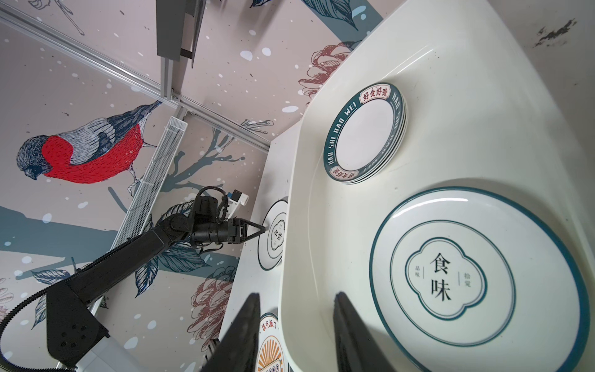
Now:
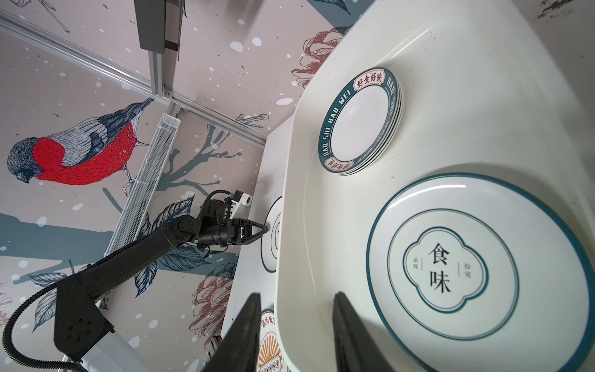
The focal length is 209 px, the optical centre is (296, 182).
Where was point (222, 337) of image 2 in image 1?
[220, 339]
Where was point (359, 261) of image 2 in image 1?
[362, 268]
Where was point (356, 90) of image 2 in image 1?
[362, 103]
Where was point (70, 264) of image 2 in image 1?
[72, 261]
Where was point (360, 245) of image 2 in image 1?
[364, 253]
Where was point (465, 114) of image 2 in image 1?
[467, 132]
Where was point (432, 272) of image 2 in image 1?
[433, 281]
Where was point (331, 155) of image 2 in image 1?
[336, 164]
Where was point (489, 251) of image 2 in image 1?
[487, 262]
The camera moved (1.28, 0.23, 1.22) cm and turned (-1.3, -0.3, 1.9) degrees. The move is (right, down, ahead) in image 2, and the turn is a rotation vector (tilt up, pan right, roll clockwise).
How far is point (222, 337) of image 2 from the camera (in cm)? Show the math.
In image 1: (220, 339)
Lens distortion: small, but non-square pixels can throw off triangulation
Depth ≈ 67.3 cm
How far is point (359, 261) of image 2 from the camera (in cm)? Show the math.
In image 1: (362, 268)
Lens distortion: small, but non-square pixels can throw off triangulation
Depth ≈ 31.1 cm
